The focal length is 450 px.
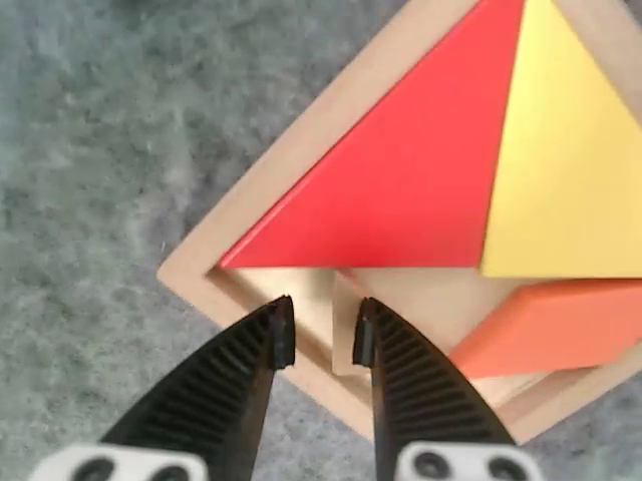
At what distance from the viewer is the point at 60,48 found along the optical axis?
0.105m

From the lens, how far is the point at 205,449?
0.249 feet

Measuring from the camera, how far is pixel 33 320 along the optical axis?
5.33 inches

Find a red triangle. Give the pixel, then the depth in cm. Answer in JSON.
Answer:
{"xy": [401, 170], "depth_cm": 10.9}

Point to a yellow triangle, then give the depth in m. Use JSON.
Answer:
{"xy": [572, 160], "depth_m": 0.108}

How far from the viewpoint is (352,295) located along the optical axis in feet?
0.404

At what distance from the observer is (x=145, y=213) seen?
12.2 cm

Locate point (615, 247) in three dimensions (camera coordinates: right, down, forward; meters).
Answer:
(0.073, 0.002, 0.117)

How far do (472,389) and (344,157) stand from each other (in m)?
0.058

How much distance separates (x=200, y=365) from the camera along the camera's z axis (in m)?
0.094

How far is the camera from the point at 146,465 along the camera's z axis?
0.227 ft

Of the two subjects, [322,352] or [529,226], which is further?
[322,352]

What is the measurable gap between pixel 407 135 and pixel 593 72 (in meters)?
0.042

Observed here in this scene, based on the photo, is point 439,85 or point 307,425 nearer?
point 439,85

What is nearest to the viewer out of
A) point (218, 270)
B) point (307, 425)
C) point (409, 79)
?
point (409, 79)

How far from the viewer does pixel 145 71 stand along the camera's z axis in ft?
0.353

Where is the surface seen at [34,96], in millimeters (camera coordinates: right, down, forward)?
(-72, -35, 109)

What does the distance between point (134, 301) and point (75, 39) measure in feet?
0.231

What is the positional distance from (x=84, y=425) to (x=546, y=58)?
173 mm
